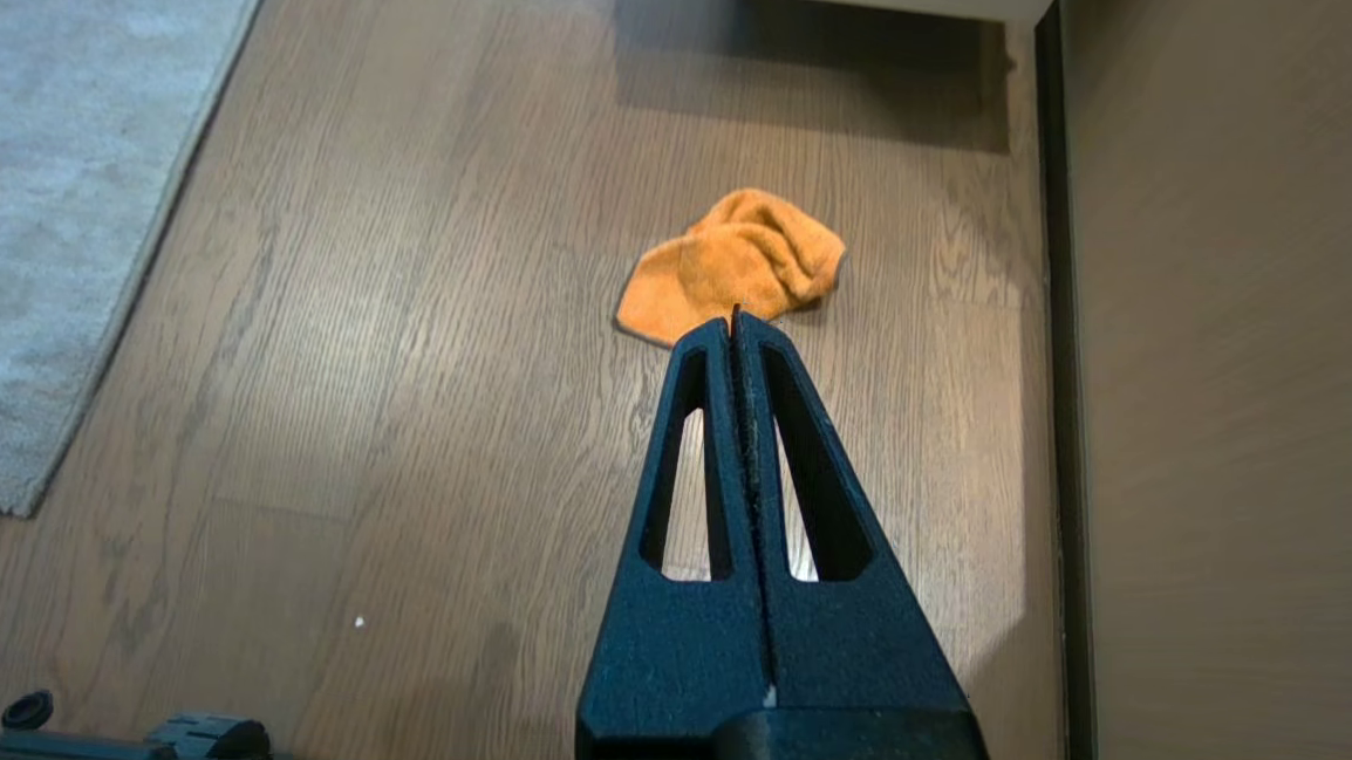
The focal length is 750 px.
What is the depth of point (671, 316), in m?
0.729
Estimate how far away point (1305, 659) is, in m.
0.399
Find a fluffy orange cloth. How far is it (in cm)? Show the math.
Location: (753, 260)
Opposite edges: (617, 316), (822, 224)
Span in the image = sqrt((822 - 617)^2 + (316 - 224)^2) = 225 px
Actual span: about 21.9 cm
Depth = focal length * actual span / span in the image = 750 * 21.9 / 225 = 73.0 cm
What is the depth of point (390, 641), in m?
0.631
